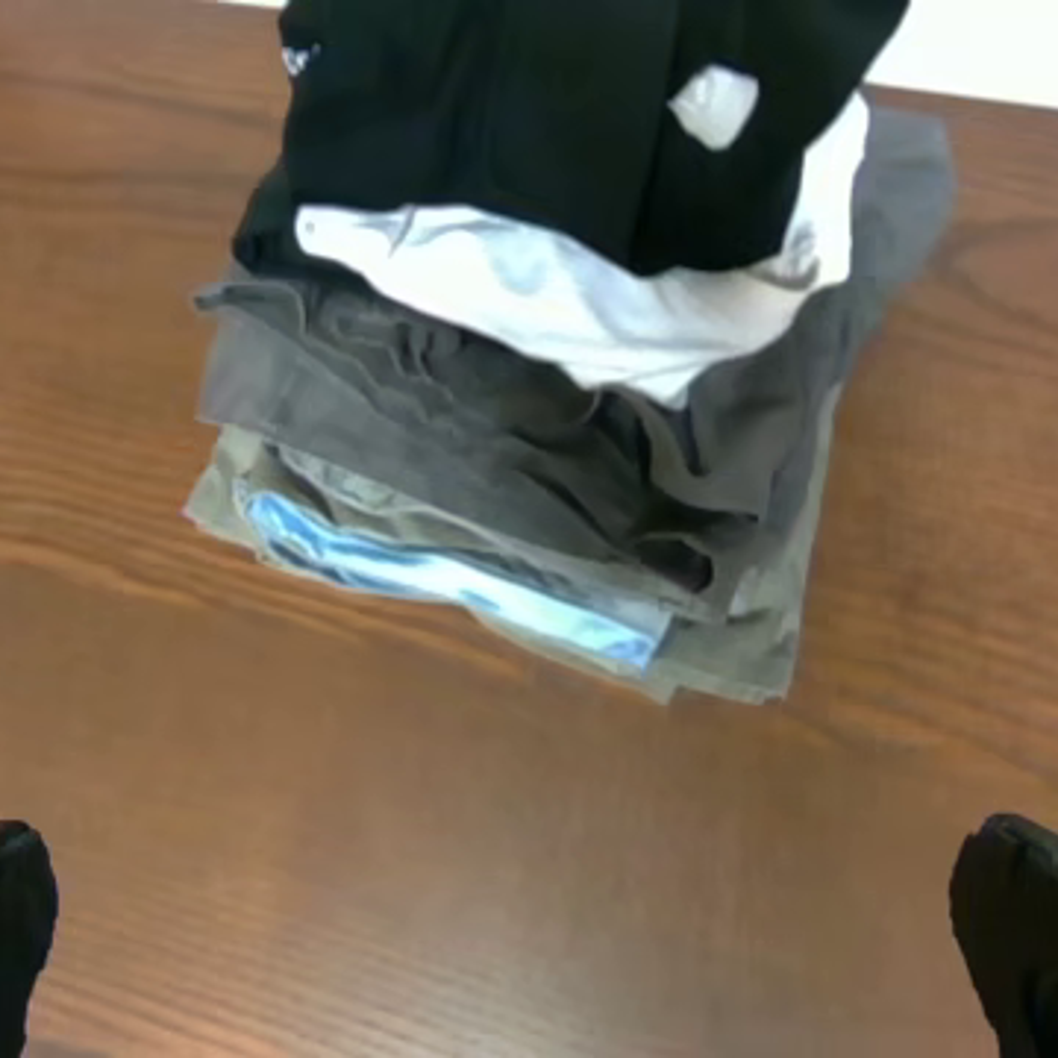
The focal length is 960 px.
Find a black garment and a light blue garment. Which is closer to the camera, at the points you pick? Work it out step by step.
Black garment: at (483, 104), depth ≈ 34.4 cm
Light blue garment: at (371, 568), depth ≈ 40.2 cm
Comparison: 34.4 < 40.2
Closer to the camera: black garment
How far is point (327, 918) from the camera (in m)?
0.404
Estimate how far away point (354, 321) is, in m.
0.407
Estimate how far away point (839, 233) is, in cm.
35.9
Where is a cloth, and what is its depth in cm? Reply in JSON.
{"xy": [495, 274], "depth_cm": 36.6}
